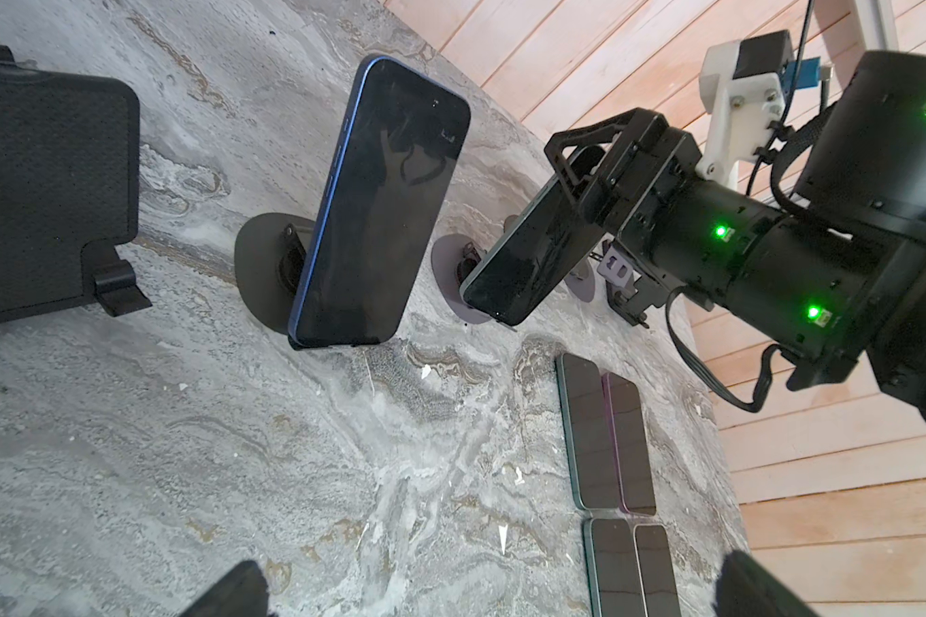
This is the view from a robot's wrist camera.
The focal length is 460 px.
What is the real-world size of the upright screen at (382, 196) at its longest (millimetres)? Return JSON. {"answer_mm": 141}
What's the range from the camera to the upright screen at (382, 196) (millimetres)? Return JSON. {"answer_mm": 237}
